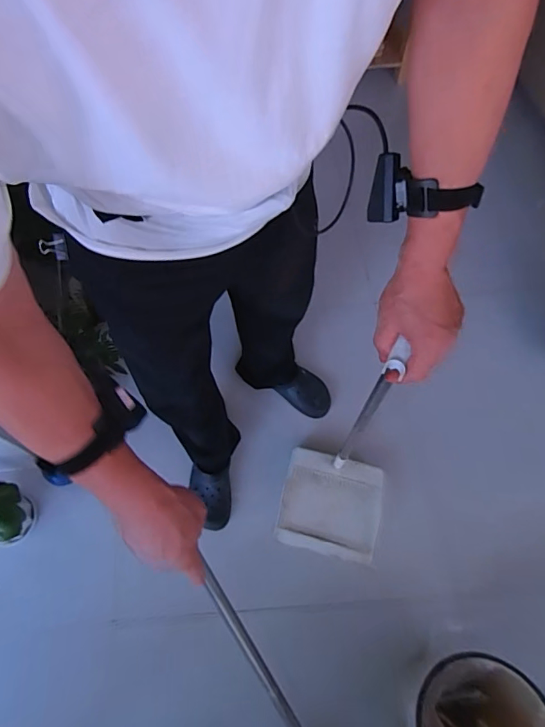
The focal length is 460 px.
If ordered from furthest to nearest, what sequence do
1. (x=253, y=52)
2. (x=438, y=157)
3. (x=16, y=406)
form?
(x=438, y=157), (x=16, y=406), (x=253, y=52)

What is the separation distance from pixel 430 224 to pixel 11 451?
3.980 feet

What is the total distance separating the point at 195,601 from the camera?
1.270 metres

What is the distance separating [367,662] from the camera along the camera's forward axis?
114.7 centimetres

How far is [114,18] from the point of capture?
0.586ft

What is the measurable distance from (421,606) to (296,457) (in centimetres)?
43.8

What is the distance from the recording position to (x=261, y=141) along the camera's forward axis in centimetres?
31.5

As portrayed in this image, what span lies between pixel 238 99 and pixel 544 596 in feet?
4.463

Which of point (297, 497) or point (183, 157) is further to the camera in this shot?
point (297, 497)

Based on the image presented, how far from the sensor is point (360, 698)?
1.105m

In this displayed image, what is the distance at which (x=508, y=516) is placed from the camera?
1.336 meters

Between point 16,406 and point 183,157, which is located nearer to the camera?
point 183,157

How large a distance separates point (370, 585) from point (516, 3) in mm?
1225

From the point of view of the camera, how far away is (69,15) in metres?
0.168

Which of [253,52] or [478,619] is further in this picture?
[478,619]

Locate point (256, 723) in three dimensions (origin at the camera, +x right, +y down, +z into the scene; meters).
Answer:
(-0.048, 0.814, 1.156)

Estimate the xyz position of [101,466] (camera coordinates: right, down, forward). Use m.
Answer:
(-0.163, 0.094, 0.429)

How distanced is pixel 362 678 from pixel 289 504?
38.4 centimetres

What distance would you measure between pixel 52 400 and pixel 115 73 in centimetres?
27.5

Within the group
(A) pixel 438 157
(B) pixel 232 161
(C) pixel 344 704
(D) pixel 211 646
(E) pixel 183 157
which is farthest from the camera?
(D) pixel 211 646

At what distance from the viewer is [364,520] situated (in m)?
1.197

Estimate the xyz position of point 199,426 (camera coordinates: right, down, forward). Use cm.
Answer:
(-17.2, 13.6, 105.1)

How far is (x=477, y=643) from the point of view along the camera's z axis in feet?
3.712
